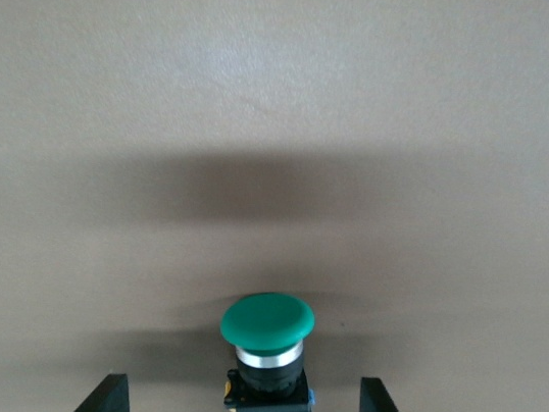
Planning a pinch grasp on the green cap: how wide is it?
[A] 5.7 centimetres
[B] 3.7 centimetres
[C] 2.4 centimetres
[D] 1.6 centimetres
[B]
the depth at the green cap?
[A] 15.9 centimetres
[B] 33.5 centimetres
[A]
